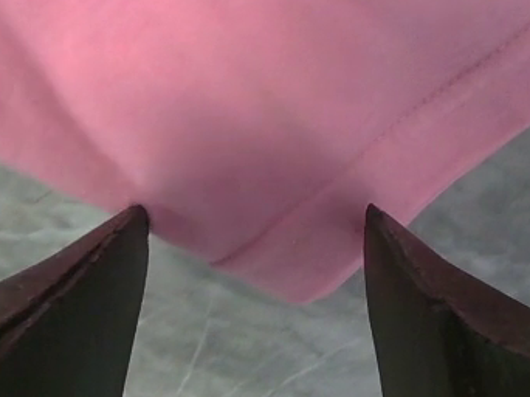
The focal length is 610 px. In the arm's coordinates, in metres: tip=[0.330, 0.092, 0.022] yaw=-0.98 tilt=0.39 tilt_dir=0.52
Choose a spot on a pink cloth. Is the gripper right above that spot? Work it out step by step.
Pink cloth: at (253, 10)
Going straight down, the gripper lands at: (252, 201)
Offset right in the picture ≈ 0.001 m
Offset up in the picture ≈ 0.051 m
Picture right, in the arm's axes = (cos(yaw), sin(yaw)) = (cos(-0.98), sin(-0.98)) = (0.557, -0.830)
Picture up, in the arm's axes = (-sin(yaw), cos(yaw)) = (0.830, 0.557)
Move = offset right × picture right + offset up × picture up = 0.001 × (0.557, -0.830) + 0.051 × (0.830, 0.557) = (0.043, 0.028) m
New position = tip + move = (0.330, 0.092) + (0.043, 0.028) = (0.373, 0.120) m
Length of the move = √(0.043² + 0.028²) = 0.051 m
Lined up (within 0.02 m)? 0.051 ≥ 0.02, so no
